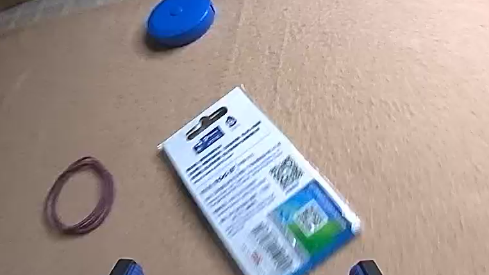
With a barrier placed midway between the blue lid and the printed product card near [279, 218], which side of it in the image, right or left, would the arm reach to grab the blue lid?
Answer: left
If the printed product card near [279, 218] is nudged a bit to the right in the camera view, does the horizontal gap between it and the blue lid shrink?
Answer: no
